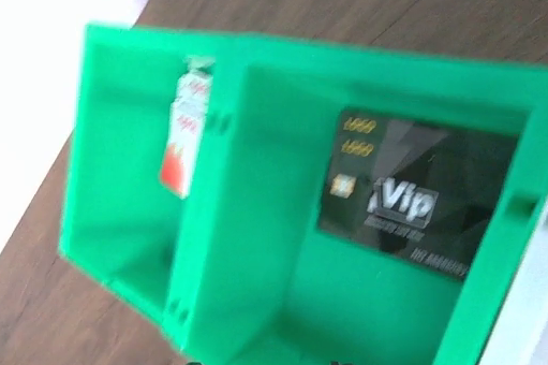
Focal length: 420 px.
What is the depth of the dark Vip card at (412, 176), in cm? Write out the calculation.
Real size ~ 6.4 cm
Opposite edges: (387, 252), (430, 124)
Size in the image = sqrt((430 - 387)**2 + (252 - 124)**2) = 135 px
Distance from the camera = focal length * real size / size in the image = 420 * 6.4 / 135 = 19.9 cm
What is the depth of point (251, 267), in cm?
21.6
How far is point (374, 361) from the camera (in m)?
0.222
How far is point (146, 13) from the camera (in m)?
0.326
